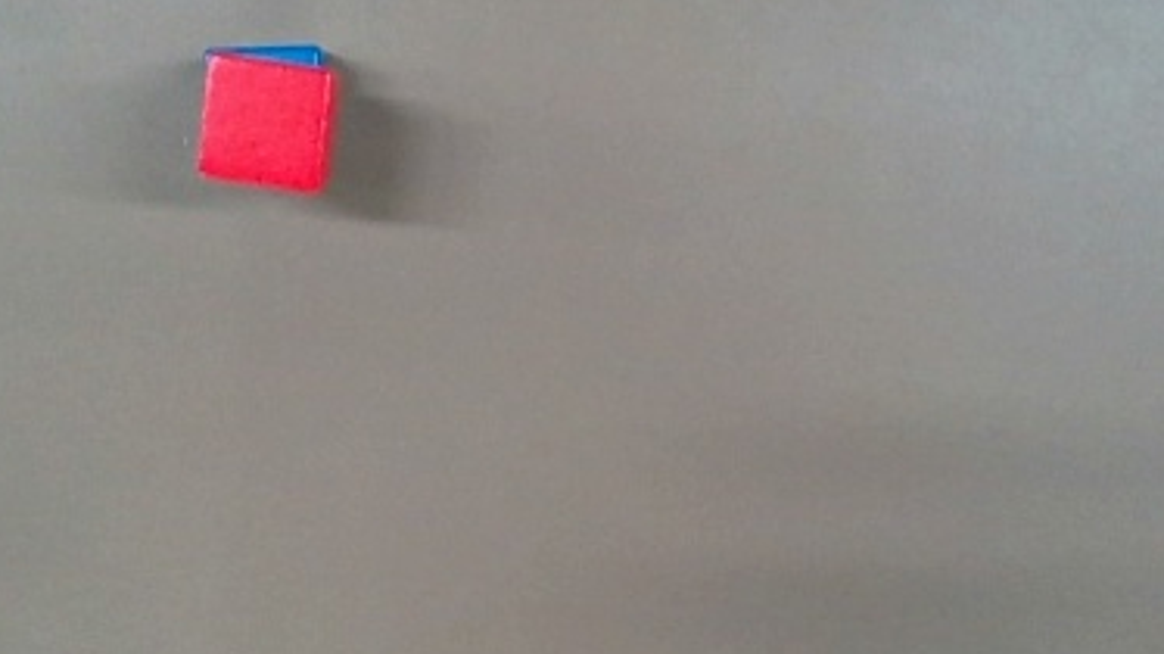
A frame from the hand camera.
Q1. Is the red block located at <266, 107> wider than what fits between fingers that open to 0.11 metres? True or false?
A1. false

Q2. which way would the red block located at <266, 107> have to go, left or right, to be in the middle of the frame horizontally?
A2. right

